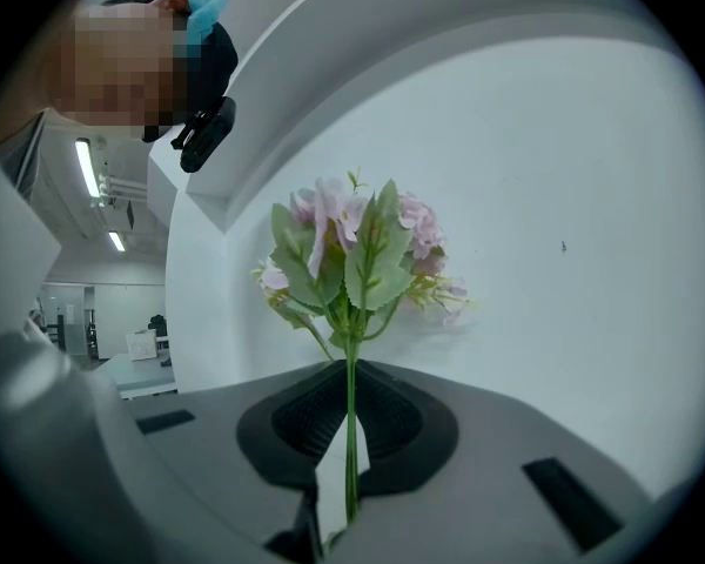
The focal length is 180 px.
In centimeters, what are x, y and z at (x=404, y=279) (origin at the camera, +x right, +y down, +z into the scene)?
(3.0, -0.2, 9.9)

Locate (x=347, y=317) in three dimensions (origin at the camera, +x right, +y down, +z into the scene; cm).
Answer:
(-0.3, 2.2, 10.5)

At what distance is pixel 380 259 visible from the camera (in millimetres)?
98

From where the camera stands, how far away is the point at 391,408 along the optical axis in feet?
0.23

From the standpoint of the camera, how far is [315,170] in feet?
0.76

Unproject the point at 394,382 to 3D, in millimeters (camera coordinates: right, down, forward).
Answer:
(19, 47, 76)

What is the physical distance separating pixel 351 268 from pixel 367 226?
25 millimetres

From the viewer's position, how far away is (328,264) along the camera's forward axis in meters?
0.10

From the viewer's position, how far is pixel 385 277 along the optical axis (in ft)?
0.33

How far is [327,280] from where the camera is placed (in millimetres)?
103

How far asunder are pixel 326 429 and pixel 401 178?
0.20m

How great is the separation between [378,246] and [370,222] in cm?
1.4

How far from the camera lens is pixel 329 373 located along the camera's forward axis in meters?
0.09

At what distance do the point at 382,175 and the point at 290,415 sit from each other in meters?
0.20

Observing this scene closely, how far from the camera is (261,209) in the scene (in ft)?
1.07

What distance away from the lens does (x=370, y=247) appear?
9.7cm
